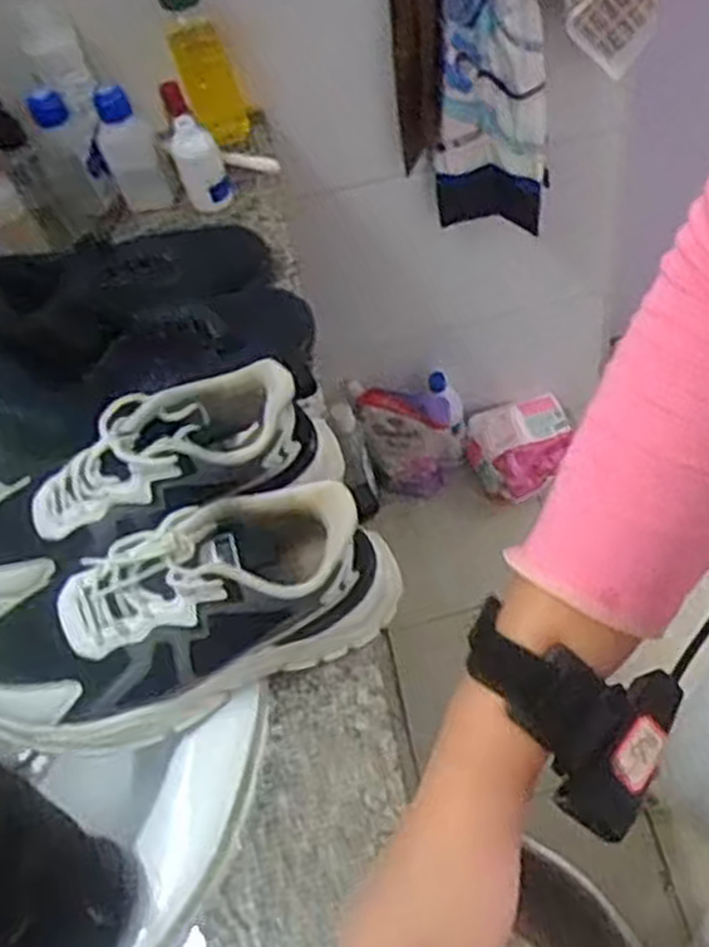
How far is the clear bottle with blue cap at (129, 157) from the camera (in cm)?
88.5
